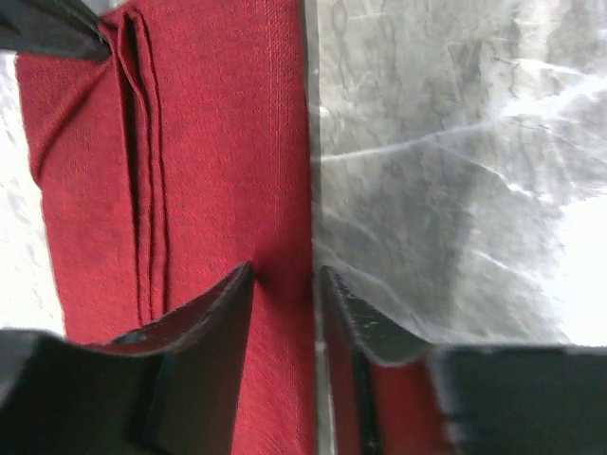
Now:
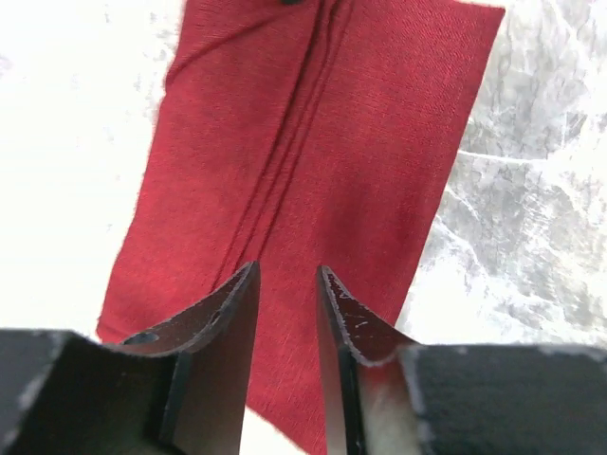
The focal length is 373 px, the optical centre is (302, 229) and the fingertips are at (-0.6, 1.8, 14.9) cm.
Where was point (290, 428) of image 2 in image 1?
out of view
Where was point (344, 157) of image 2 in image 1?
[204, 206]
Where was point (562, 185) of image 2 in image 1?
[481, 160]
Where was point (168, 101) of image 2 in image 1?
[45, 203]
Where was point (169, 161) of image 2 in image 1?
[67, 258]
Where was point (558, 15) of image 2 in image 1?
out of view
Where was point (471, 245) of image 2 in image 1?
[382, 279]
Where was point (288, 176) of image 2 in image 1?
[164, 245]
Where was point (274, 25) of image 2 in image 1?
[93, 91]
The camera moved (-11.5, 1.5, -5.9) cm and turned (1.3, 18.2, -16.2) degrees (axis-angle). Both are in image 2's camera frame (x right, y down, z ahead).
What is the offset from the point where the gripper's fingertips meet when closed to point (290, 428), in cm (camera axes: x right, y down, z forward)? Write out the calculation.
In image 1: out of view, so can't triangulate
Estimated depth ≈ 22.8 cm
Right of the camera = (x − centre x) × depth ÷ focal length = (290 − 302) × 22.8 ÷ 373 = -0.7 cm
Down from the camera = (y − centre y) × depth ÷ focal length = (428 − 229) × 22.8 ÷ 373 = 12.2 cm
Offset = (right, down, depth) − fingertips = (-0.7, 12.2, 22.8) − (-0.6, 1.8, 14.9) = (-0.1, 10.4, 7.9) cm
If I closed now, would that point be between the fingertips? no
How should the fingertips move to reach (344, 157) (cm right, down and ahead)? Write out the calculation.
In image 1: (204, 206)
Lens distortion: small
Corrected for the turn = (204, 206) rotated by (-1.3, -18.2, 16.2) degrees = (74, 163)
Parallax in x = 74 − 344 = -270 px
Pixels from centre = 74 − 302 = -228 px
Depth = (focal length × move right − pixels from centre × move ahead) ÷ parallax = (373 × (-11.5) − (-228) × (-5.9)) ÷ (-270) = (-4289.5 − 1345.2) ÷ (-270) = -5634.7 ÷ (-270) = 20.9 cm
Right of the camera = (x − centre x) × depth ÷ focal length = (344 − 302) × 20.9 ÷ 373 = 2.4 cm
Down from the camera = (y − centre y) × depth ÷ focal length = (157 − 229) × 20.9 ÷ 373 = -4.0 cm
Offset = (right, down, depth) − fingertips = (2.4, -4.0, 20.9) − (-0.6, 1.8, 14.9) = (3.0, -5.8, 6.0) cm
If I closed now, would that point be between the fingertips? no
